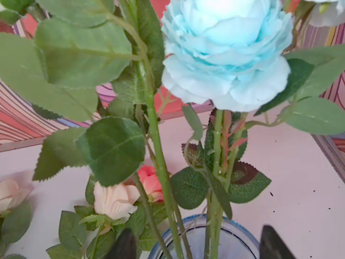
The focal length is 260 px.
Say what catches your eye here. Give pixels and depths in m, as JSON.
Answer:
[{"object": "flowers", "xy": [224, 44], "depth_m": 0.116}]

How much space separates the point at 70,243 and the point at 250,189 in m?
0.330

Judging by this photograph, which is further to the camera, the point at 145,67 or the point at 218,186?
the point at 218,186

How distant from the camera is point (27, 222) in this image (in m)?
0.490

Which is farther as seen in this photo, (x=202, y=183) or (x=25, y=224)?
(x=25, y=224)

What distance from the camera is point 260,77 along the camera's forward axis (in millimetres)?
122

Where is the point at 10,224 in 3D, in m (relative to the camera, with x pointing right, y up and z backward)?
(-0.261, -0.138, -0.474)

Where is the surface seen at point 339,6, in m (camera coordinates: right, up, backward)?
(0.094, 0.064, -0.133)

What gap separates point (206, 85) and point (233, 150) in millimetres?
76

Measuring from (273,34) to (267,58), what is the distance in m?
0.011

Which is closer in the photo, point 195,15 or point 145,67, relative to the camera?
point 195,15

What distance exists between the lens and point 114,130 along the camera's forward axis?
0.143 meters

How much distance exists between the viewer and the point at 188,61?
122mm

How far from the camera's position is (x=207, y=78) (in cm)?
12.2

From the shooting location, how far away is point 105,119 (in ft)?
0.468

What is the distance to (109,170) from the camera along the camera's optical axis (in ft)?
0.432

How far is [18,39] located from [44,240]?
16.31 inches

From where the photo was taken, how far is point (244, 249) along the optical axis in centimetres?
22.9
